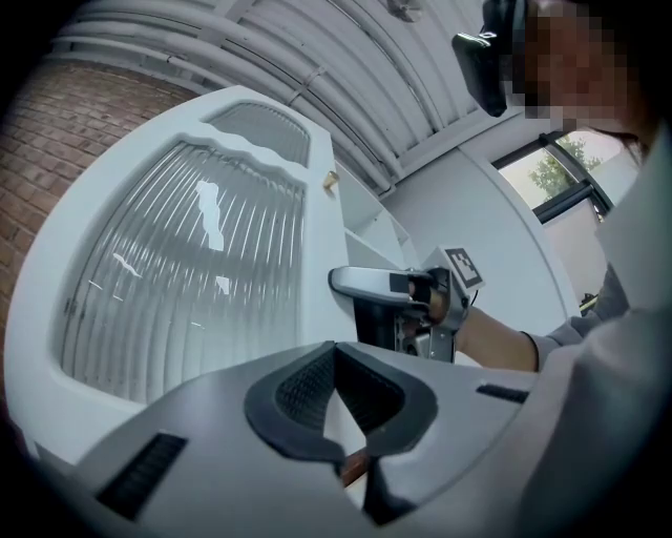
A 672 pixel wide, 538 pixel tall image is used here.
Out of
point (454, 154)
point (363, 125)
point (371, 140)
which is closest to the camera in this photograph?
point (363, 125)

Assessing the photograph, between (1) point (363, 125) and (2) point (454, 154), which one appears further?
(2) point (454, 154)

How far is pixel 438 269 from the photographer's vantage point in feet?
0.533

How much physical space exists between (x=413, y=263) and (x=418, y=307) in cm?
73.5

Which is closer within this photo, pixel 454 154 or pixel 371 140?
pixel 371 140

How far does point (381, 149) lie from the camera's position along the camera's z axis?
3.075 ft

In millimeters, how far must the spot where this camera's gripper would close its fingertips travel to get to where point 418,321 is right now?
109

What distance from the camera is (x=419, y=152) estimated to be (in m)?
1.202

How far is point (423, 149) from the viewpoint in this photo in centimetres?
117.3

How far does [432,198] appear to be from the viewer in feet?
3.796

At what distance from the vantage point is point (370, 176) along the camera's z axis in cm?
113.8

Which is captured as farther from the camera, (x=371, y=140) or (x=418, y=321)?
(x=371, y=140)

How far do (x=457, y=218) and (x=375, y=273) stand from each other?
4.084 ft

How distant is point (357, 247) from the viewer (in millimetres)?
386

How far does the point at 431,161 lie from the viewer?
123.6 centimetres

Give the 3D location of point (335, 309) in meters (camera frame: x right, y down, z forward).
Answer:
(-0.001, 0.039, 0.147)

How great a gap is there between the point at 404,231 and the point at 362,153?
0.671 meters

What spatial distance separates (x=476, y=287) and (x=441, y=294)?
52mm

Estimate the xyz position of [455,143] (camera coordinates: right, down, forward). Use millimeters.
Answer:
(1074, -1126, 1006)

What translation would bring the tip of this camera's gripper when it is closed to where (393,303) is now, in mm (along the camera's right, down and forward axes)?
(45, -21, 31)

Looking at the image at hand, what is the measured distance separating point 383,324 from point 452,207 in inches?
51.11

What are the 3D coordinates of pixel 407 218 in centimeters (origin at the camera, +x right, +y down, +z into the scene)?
(62.6, -43.5, 128.1)

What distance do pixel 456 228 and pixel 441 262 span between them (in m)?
1.116

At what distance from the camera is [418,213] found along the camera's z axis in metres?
1.217

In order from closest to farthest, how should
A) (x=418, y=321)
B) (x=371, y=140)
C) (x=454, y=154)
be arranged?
(x=418, y=321), (x=371, y=140), (x=454, y=154)
